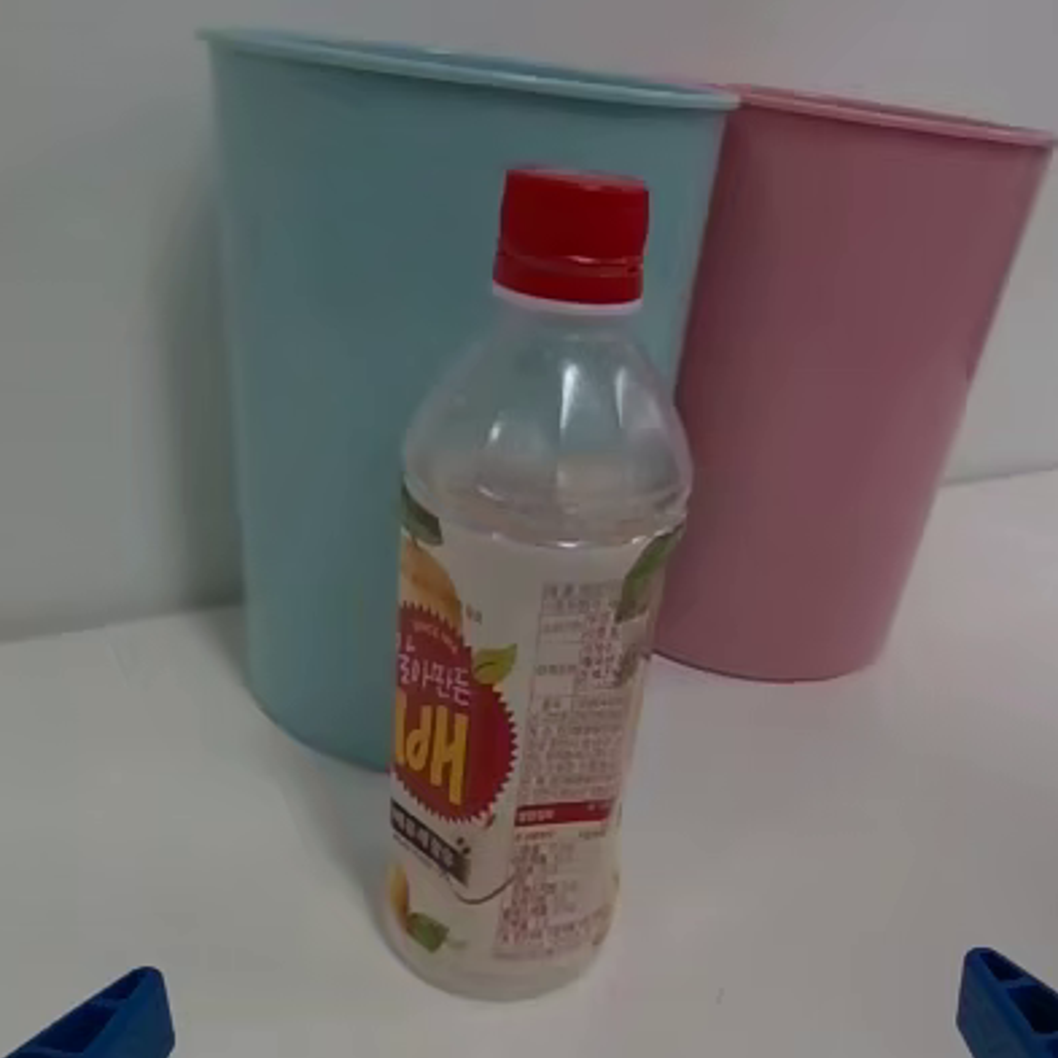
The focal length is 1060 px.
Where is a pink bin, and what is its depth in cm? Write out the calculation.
Pixel: (849, 364)
Edges: (789, 681), (893, 112)
Size in pixels = √((893 − 789)² + (681 − 112)²) = 578 px
Real size ≈ 22.6 cm
Distance = focal length × real size ÷ size in pixels = 1060 × 22.6 ÷ 578 = 41.4 cm
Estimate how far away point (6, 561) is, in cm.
41.4
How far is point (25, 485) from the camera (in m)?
0.404
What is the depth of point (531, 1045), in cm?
28.4
